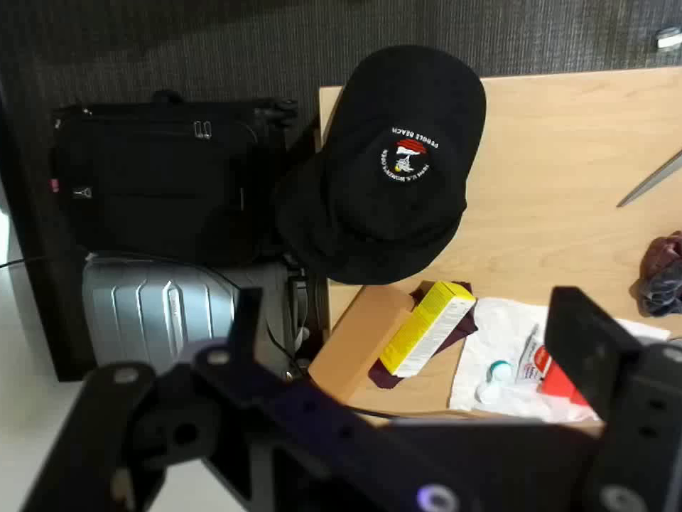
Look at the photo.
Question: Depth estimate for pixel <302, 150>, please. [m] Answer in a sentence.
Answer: From the viewpoint of this photo, pixel <302, 150> is 1.366 m away.

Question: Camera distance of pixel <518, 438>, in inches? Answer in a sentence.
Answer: Relative to the camera, pixel <518, 438> sits at a depth of 3.8 in.

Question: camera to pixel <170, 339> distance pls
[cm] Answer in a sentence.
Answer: In camera coordinates, pixel <170, 339> has a depth of 129.0 cm.

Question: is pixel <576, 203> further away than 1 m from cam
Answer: No

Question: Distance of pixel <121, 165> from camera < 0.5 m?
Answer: No

